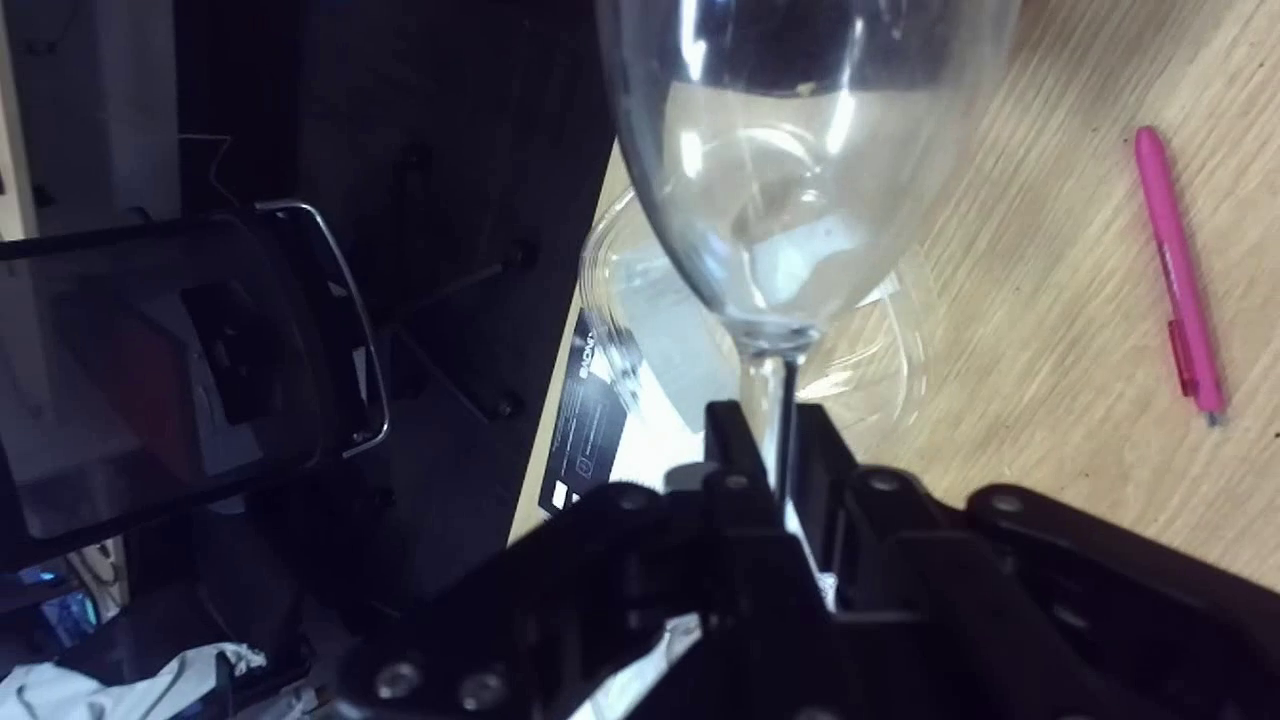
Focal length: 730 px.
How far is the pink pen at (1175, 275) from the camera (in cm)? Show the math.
Physical size ~ 15.0 cm
Endpoints: (1143, 127), (1209, 425)
Size in pixels = sqrt((1209 - 1143)**2 + (425 - 127)**2) = 305 px
Distance = focal length * physical size / size in pixels = 730 * 15.0 / 305 = 35.9 cm
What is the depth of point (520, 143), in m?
1.93
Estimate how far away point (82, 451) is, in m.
1.21
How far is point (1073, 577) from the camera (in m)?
0.11
